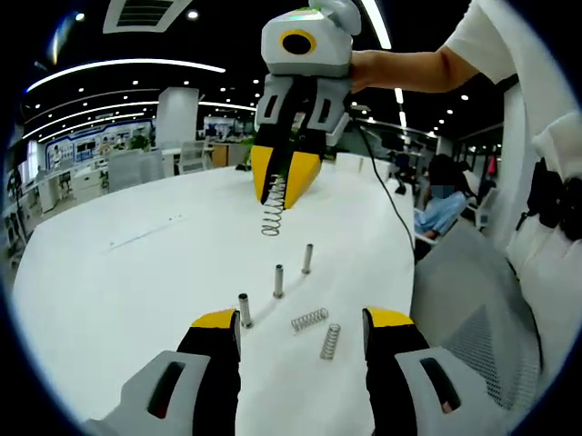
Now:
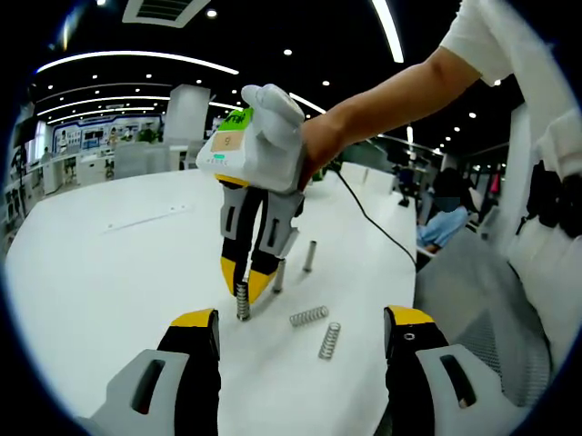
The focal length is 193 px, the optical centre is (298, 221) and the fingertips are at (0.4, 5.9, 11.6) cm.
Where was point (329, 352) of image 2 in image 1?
[330, 353]
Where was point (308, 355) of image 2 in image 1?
[310, 357]
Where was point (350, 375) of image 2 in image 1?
[351, 374]
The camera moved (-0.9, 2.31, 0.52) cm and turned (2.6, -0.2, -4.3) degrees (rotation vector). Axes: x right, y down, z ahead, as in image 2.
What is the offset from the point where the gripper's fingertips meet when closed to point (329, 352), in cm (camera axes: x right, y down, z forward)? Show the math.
Same point in image 1: (330, 353)
Lens distortion: too large to triangulate
Depth by eye ≈ 18.7 cm
Right of the camera ≈ 3.6 cm
Down from the camera ≈ 15.6 cm
Offset = (right, down, depth) − fingertips = (3.6, 15.6, 18.7) − (0.4, 5.9, 11.6) = (3.2, 9.7, 7.1) cm
Between the fingers? no
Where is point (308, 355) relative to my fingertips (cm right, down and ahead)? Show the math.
Same point in image 1: (310, 357)
Lens distortion: too large to triangulate
Depth by eye ≈ 18.4 cm
Right of the camera ≈ 1.2 cm
Down from the camera ≈ 15.6 cm
Offset = (right, down, depth) − fingertips = (1.2, 15.6, 18.4) − (0.4, 5.9, 11.6) = (0.8, 9.7, 6.8) cm
Between the fingers? no
